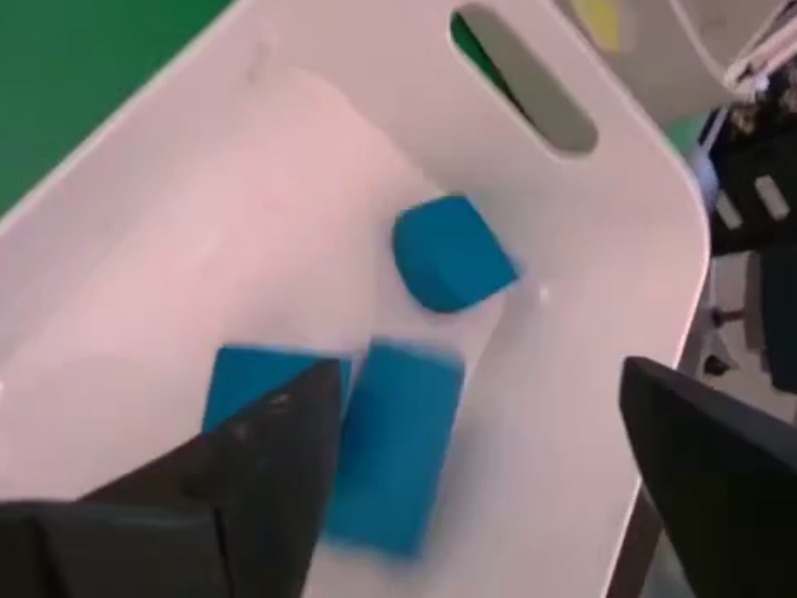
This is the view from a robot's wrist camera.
Give the fingertip-relative position of the white tray at (596, 200), gripper frame. Give it in m. Use a full sentence. For the tool tip to get to the white tray at (596, 200), move it 0.041 meters right, 0.024 meters up and 0.072 meters forward.
